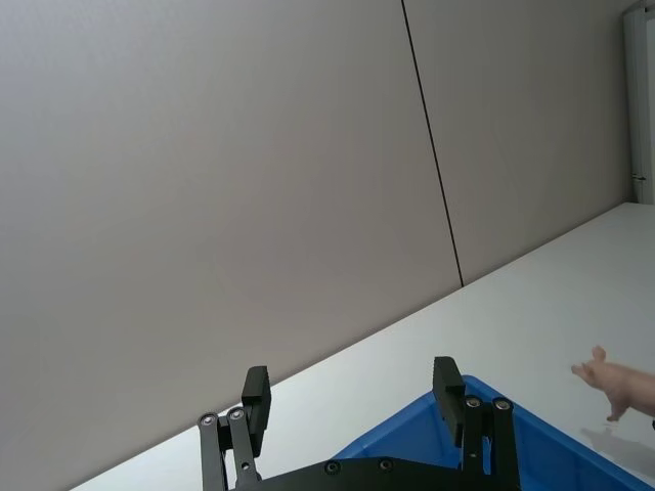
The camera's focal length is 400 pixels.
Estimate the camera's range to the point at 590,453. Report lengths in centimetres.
Roughly 28.3 centimetres from the viewpoint.
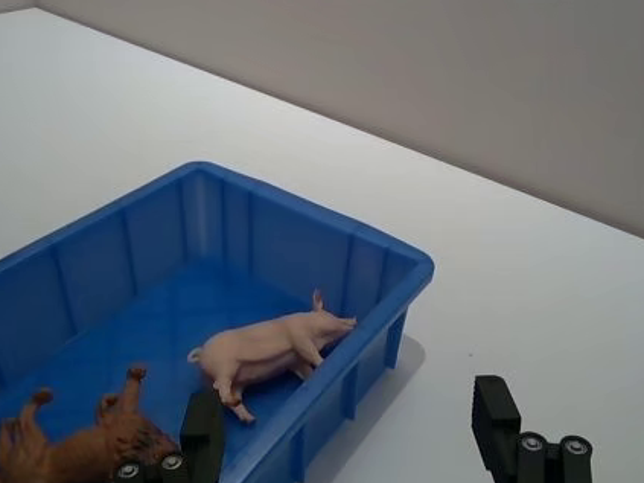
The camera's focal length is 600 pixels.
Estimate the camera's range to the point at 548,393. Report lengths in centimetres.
Roughly 34.7 centimetres from the viewpoint.
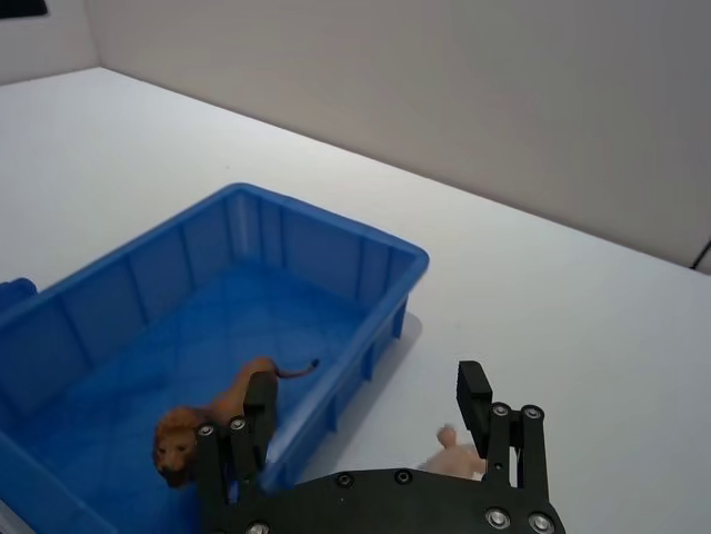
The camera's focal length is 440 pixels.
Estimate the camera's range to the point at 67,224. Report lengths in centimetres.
Roughly 42.9 centimetres from the viewpoint.
